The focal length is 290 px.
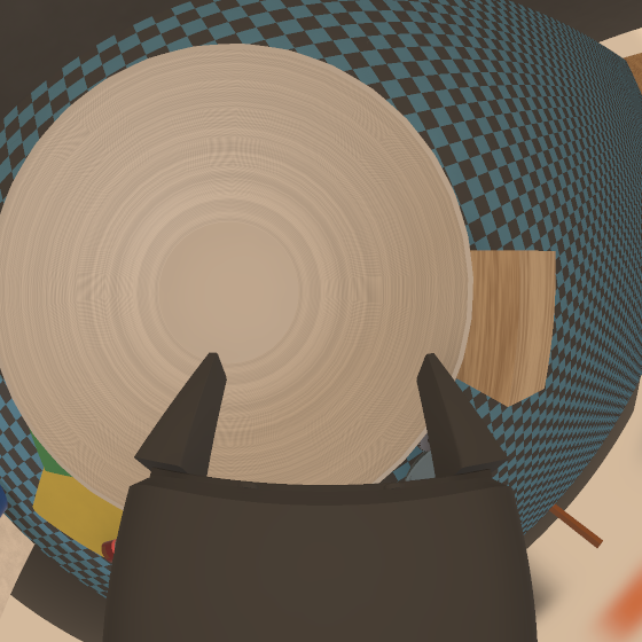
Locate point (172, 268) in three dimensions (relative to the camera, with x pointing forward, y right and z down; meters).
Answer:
(0.144, -0.081, -0.028)

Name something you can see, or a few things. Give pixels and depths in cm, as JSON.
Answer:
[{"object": "block", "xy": [510, 323], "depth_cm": 14.2}, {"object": "bowl", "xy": [235, 261], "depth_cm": 15.2}]

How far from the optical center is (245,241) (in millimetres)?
151

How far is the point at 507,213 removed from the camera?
0.200 metres

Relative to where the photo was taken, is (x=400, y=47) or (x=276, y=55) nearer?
(x=276, y=55)

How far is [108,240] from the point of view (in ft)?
0.378

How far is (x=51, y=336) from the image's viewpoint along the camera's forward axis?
93 mm

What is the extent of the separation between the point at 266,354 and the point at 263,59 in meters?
0.146

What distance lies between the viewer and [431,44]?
6.11 inches

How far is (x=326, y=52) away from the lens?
14.1 centimetres

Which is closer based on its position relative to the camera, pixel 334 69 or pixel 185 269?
pixel 334 69

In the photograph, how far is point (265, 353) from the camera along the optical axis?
0.543 feet

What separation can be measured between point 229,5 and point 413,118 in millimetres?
165

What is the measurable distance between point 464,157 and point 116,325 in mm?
258

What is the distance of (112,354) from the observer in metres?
0.126

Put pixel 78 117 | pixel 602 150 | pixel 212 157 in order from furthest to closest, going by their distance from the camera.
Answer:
pixel 602 150, pixel 212 157, pixel 78 117

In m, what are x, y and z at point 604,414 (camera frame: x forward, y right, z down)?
(0.356, 0.554, 0.182)

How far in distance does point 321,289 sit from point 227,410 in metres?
0.087
